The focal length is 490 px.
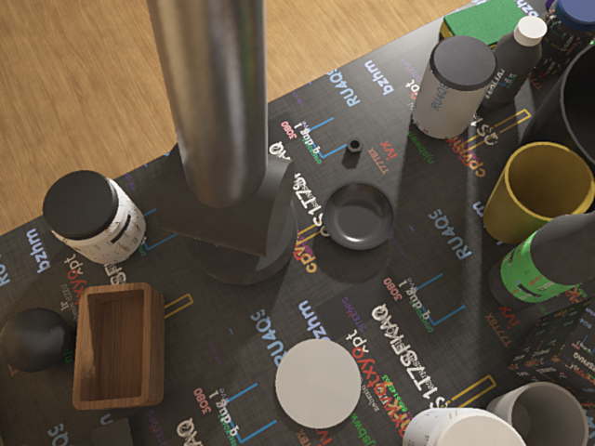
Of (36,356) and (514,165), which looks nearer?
(36,356)

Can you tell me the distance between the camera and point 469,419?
0.388m

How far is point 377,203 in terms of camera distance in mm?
596

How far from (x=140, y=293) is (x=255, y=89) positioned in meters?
0.288

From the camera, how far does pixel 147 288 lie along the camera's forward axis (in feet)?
1.710

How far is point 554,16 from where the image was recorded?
1.952 feet

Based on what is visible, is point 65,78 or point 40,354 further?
point 65,78

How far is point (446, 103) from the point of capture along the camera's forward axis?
1.833 feet

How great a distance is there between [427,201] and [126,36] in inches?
48.62

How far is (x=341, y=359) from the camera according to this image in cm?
53.6

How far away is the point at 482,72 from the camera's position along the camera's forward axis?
53.4cm

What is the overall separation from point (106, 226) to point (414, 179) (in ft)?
1.183

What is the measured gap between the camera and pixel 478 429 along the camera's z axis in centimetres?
38.6

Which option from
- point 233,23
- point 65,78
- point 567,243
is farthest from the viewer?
point 65,78

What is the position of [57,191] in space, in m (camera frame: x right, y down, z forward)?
(-0.249, -0.032, 0.512)

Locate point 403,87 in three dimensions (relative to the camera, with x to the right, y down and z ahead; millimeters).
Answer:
(142, -180, 660)

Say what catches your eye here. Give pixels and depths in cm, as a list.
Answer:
- jar (94, 216): 50.1 cm
- ball (34, 339): 49.4 cm
- can (453, 85): 53.2 cm
- bottle (515, 61): 56.3 cm

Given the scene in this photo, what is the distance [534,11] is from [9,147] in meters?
1.315
